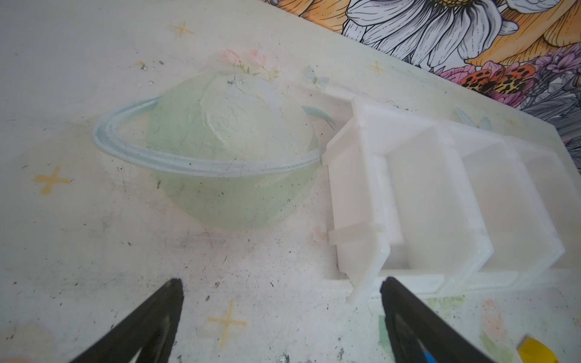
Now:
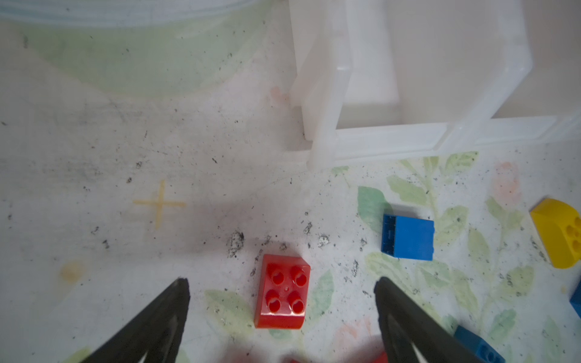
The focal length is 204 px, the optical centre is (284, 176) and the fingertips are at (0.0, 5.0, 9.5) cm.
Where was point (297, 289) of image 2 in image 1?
out of view
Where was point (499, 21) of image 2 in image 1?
[468, 217]
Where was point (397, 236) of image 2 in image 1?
out of view
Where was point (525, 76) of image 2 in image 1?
[491, 255]
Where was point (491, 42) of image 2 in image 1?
[465, 229]
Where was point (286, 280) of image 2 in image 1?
out of view
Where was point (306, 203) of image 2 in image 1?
[339, 329]
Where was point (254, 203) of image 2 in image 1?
[299, 326]
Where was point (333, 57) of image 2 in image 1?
[378, 243]
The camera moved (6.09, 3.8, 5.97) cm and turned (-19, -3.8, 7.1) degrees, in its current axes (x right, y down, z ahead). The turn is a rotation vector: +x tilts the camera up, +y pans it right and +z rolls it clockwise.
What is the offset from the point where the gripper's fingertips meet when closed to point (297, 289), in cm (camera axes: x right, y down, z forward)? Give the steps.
In image 1: out of view, so can't triangulate
Estimated depth ~ 13.7 cm
Right of the camera ~ 0.9 cm
Down from the camera ~ 7.2 cm
From the fingertips = (right, down, depth) - fingertips = (0.9, 7.2, 13.7) - (0.0, 5.0, 9.5) = (0.9, 2.2, 4.2) cm
If I closed now, would that point be between the fingertips? no
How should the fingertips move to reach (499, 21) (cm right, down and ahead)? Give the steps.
In image 1: (468, 217)
Lens distortion: small, but non-square pixels can throw off triangulation
Estimated depth ~ 12.2 cm
Right of the camera ~ 13.0 cm
Down from the camera ~ -8.7 cm
From the fingertips = (right, down, depth) - fingertips = (13.0, -8.7, 12.2) - (0.0, 5.0, 9.5) = (13.0, -13.7, 2.7) cm
If I closed now, would that point be between the fingertips? no
